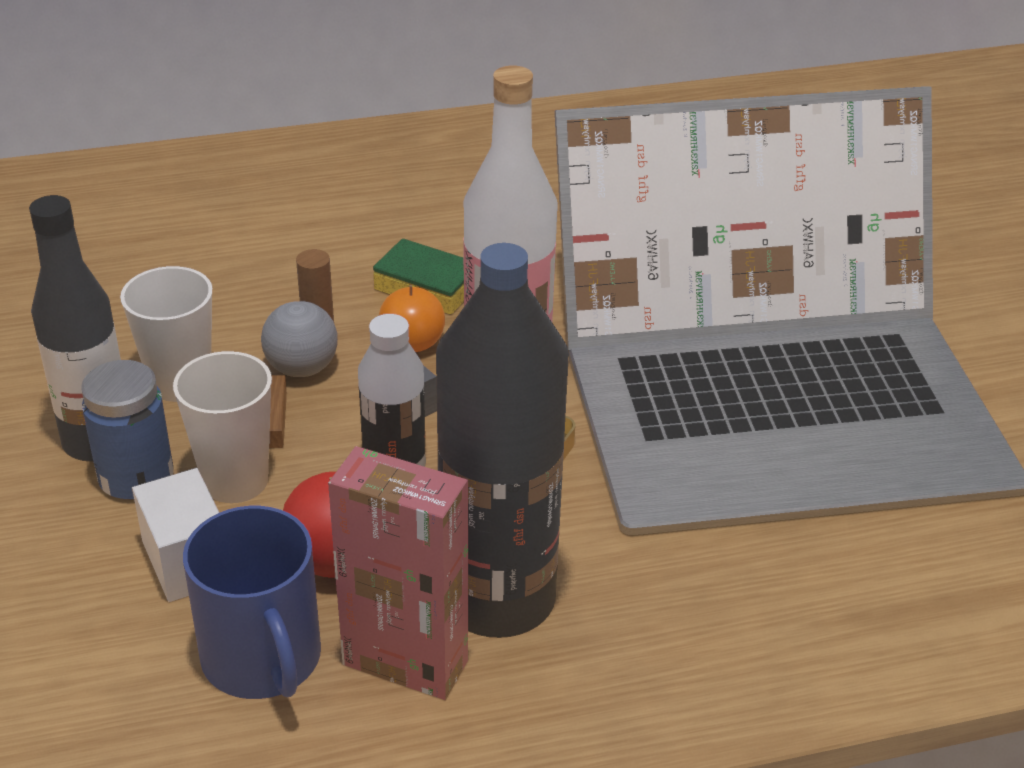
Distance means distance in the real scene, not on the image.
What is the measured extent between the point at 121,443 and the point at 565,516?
0.353 m

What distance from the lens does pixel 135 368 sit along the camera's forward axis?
1196mm

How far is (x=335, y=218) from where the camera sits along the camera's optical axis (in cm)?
154.8

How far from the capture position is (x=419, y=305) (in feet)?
4.431

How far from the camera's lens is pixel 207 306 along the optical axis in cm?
127.7

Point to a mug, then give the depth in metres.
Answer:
(259, 621), 1.028 metres

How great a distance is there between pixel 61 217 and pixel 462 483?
0.384m

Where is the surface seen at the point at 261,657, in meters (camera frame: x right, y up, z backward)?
(-0.172, -0.188, -1.051)

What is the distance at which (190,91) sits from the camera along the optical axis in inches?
125.26

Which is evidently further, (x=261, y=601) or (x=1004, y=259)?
(x=1004, y=259)

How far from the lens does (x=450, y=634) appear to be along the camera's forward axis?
1048 mm

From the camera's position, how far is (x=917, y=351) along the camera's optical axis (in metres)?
1.379

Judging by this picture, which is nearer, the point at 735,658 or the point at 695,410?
the point at 735,658

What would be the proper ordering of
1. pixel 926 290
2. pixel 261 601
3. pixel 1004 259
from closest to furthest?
pixel 261 601 < pixel 926 290 < pixel 1004 259

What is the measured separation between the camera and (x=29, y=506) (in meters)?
1.222

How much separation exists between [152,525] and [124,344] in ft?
1.007

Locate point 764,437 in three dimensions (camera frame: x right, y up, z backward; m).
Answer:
(0.212, -0.045, -1.285)

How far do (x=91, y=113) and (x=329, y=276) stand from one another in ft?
6.321

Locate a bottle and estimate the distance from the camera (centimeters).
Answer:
[392,393], 118.9 centimeters
